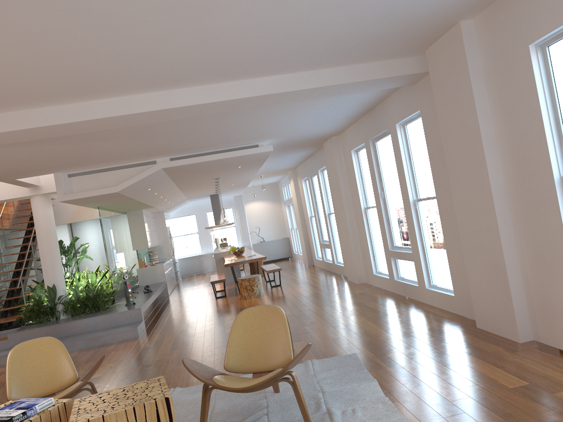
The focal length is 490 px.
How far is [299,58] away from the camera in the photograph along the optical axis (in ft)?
14.5

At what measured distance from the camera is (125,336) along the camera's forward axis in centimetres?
743

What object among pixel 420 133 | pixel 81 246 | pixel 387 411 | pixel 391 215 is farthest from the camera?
pixel 81 246

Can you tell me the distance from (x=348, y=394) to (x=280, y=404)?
1.72ft

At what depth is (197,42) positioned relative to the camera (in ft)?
11.8

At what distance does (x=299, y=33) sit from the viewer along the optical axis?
380 centimetres

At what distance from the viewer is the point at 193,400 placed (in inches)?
162

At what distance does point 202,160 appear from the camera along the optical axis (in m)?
7.78

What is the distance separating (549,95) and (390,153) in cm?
324

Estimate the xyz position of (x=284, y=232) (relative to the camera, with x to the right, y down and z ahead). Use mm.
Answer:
(108, 775, 17388)

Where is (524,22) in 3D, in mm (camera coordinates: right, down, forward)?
(1790, -1389, 3586)

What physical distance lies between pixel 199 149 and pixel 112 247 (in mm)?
3653

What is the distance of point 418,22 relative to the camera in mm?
4027

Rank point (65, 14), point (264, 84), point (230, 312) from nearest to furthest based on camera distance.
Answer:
point (65, 14), point (264, 84), point (230, 312)

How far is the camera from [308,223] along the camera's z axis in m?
13.1

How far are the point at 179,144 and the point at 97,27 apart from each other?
3912mm

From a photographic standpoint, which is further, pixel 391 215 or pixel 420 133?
pixel 391 215

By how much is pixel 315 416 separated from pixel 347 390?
0.47 meters

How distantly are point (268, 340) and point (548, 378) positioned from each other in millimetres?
1980

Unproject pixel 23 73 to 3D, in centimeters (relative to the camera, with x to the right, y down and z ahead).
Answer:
(-192, -102, 362)

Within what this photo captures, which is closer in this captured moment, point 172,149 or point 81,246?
point 172,149

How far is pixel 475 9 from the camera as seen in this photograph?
3962mm

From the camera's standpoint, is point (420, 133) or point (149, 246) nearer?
point (420, 133)
